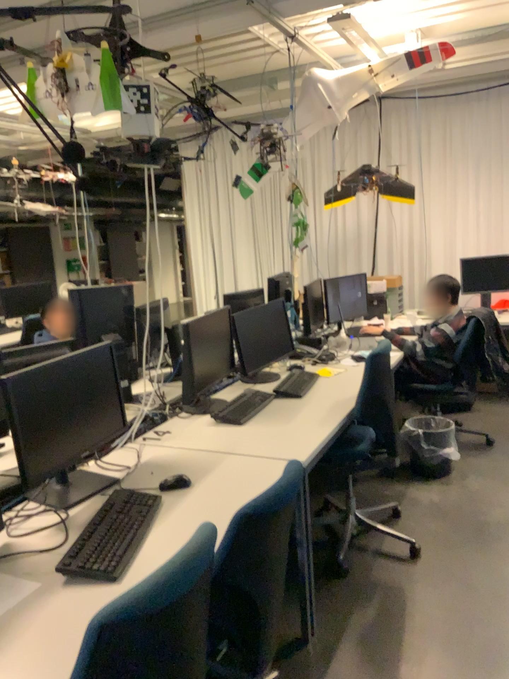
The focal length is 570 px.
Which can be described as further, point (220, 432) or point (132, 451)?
point (220, 432)

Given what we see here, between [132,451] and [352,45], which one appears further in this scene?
[352,45]

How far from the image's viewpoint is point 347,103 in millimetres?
4266

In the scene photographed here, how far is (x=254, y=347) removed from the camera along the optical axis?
3.29m

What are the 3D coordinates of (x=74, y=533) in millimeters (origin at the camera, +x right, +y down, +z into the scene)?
(-529, 594, 1673)

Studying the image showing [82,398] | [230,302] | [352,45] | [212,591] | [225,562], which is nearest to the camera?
[225,562]

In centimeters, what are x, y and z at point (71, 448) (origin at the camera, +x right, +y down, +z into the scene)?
(-63, 40, 196)

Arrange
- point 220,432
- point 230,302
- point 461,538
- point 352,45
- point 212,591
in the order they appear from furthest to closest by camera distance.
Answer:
point 352,45 > point 230,302 > point 461,538 > point 220,432 > point 212,591

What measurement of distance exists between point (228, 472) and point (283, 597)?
580 millimetres

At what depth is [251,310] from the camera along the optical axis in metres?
3.31

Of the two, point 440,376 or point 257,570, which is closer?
point 257,570

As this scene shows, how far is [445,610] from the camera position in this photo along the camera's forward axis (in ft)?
7.66

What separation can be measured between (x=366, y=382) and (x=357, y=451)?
1.24 ft

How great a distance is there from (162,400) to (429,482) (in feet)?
5.76

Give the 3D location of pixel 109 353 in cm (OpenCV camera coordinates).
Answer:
(-56, 8, 219)

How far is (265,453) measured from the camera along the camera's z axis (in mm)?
2246

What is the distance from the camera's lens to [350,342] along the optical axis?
4047 millimetres

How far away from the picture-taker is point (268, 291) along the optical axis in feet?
15.3

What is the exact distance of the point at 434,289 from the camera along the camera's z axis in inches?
159

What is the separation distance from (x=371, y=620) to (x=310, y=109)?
3.33 m

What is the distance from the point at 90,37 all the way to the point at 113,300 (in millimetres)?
1331

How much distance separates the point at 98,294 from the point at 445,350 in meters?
2.33

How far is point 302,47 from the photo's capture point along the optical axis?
3.63 metres
